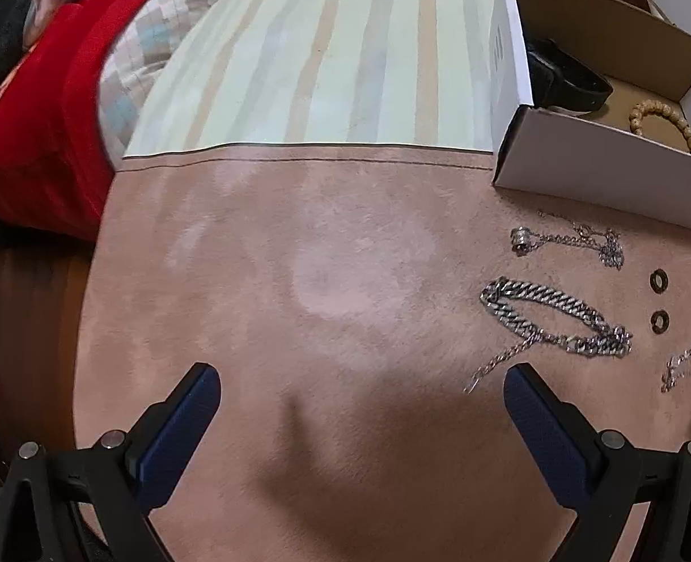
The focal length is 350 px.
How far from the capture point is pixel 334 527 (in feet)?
0.498

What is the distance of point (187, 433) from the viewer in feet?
0.277

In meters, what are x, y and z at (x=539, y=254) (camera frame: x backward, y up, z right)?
(-0.159, 0.012, 0.100)

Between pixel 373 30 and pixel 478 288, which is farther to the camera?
pixel 373 30

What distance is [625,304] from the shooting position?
0.143 meters

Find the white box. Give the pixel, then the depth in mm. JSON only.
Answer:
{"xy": [630, 174], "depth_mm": 117}

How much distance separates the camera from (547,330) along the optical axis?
0.496ft

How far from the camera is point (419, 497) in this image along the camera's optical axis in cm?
14.8

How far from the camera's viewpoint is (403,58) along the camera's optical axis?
19.7 centimetres

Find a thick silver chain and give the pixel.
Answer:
(556, 325)

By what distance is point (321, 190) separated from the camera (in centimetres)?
18.8

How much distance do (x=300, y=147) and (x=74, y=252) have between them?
95.1cm

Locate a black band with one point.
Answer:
(568, 78)

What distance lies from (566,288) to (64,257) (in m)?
1.142

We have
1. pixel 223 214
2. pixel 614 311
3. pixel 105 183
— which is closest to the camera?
pixel 614 311

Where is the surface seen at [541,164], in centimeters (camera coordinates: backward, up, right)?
(-13.6, 5.3, 9.1)

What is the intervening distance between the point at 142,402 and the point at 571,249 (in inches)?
10.53

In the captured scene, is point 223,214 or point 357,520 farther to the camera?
point 223,214

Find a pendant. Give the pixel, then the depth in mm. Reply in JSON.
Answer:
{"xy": [568, 240], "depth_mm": 157}

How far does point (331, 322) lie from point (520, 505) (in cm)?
14.1

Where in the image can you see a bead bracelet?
(667,126)

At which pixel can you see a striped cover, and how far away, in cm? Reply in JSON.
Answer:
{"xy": [335, 67], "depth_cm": 20.5}

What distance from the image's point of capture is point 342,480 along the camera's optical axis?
15.7 cm
